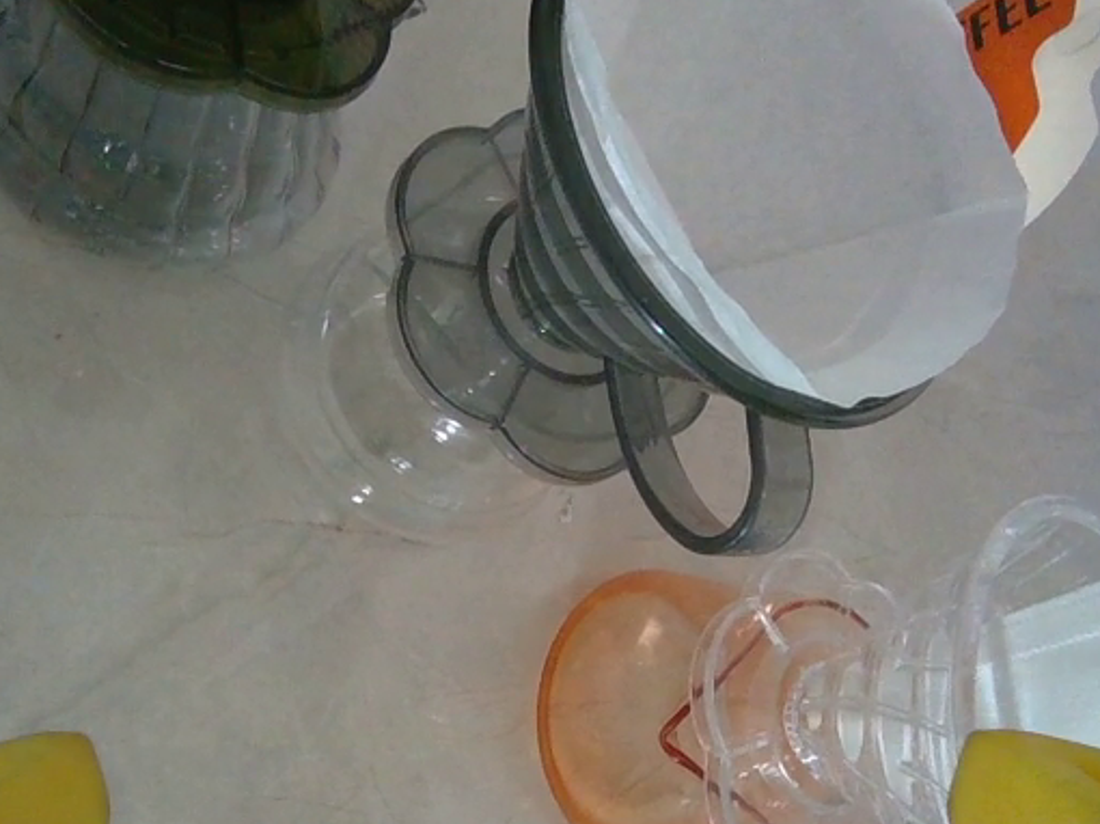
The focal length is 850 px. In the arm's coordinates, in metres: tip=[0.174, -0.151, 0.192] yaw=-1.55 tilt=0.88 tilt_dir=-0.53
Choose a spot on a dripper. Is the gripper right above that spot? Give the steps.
Dripper: pixel (855, 736)
Spot straight below the gripper: (192, 722)
Offset right in the picture ≈ 0.124 m
Offset up in the picture ≈ -0.003 m
Picture right, in the arm's axes = (cos(yaw), sin(yaw)) = (cos(-1.55), sin(-1.55)) = (0.021, -1.000)
Picture up, in the arm's axes = (-sin(yaw), cos(yaw)) = (1.000, 0.021)
Move = offset right · picture right + offset up · picture up = 0.124 · (0.021, -1.000) + (-0.003) · (1.000, 0.021) = (0.000, -0.124) m
Target = tip + move = (0.174, -0.151) + (0.000, -0.124) = (0.174, -0.275) m
Distance to move = √(0.000² + (-0.124)²) = 0.124 m
Lined up (within 0.02 m)? 0.124 ≥ 0.02, so no
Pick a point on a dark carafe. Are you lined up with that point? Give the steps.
Dark carafe: pixel (145, 113)
Spot straight below the gripper: (192, 722)
Offset right in the picture ≈ -0.037 m
Offset up in the picture ≈ 0.145 m
Picture right, in the arm's axes = (cos(yaw), sin(yaw)) = (cos(-1.55), sin(-1.55)) = (0.021, -1.000)
Picture up, in the arm's axes = (-sin(yaw), cos(yaw)) = (1.000, 0.021)
Move = offset right · picture right + offset up · picture up = -0.037 · (0.021, -1.000) + 0.145 · (1.000, 0.021) = (0.144, 0.040) m
Target = tip + move = (0.174, -0.151) + (0.144, 0.040) = (0.318, -0.111) m
Distance to move = √(0.144² + 0.040²) = 0.149 m
Lined up (within 0.02 m)? 0.149 ≥ 0.02, so no
